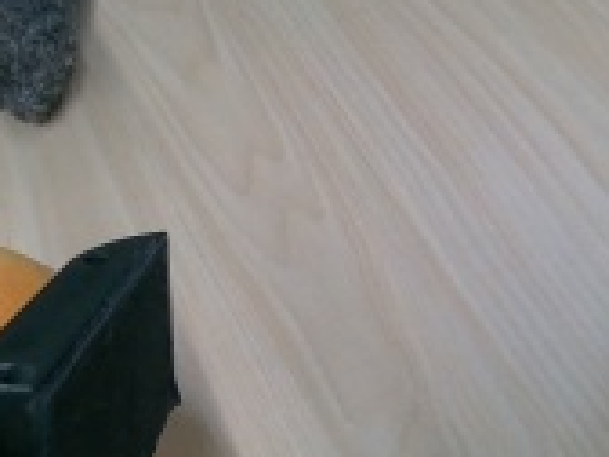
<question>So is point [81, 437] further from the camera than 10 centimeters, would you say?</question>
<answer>no</answer>
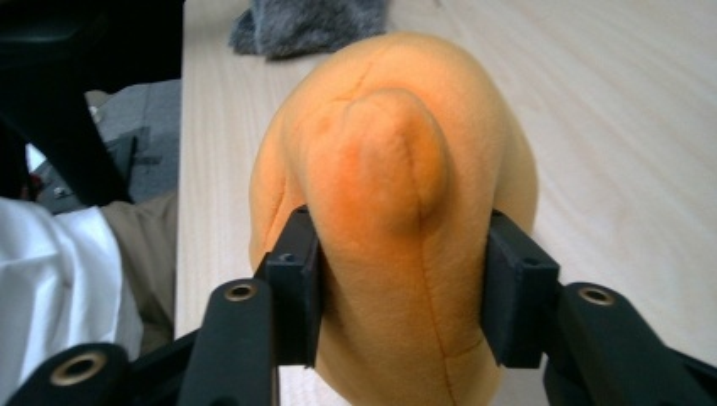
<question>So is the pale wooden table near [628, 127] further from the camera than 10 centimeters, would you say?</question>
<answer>yes</answer>
